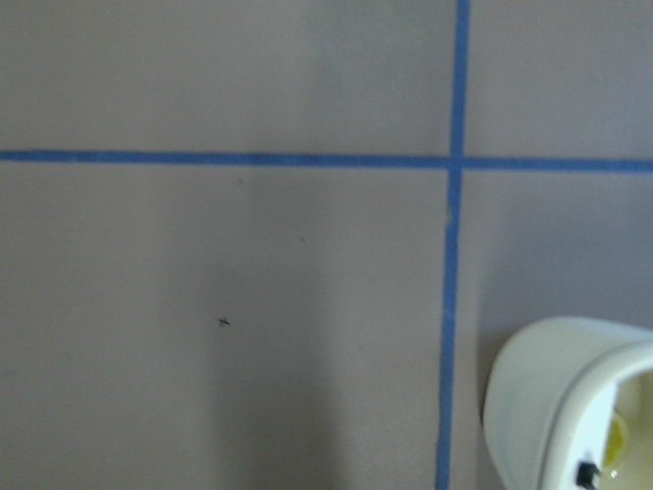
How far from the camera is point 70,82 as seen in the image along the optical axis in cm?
36.6

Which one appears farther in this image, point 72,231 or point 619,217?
point 72,231

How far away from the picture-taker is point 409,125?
0.350 m

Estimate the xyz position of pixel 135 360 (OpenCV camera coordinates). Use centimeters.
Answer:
(-14.7, 9.0, 36.0)

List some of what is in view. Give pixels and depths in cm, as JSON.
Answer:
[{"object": "container", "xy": [572, 409], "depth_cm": 21.7}]

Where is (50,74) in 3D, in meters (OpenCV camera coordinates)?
(-0.217, -0.132, 0.367)

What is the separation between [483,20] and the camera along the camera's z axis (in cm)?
34.9

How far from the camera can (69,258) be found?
364 mm

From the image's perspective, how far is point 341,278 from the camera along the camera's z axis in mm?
352

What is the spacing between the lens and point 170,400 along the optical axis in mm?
359

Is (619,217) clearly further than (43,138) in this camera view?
No

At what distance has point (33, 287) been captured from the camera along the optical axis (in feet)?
1.199

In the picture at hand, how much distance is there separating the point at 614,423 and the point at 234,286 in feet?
0.962

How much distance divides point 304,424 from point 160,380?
4.50 inches

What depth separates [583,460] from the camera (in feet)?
0.720

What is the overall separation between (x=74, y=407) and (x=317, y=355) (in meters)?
0.192

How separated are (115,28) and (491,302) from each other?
35.4 centimetres
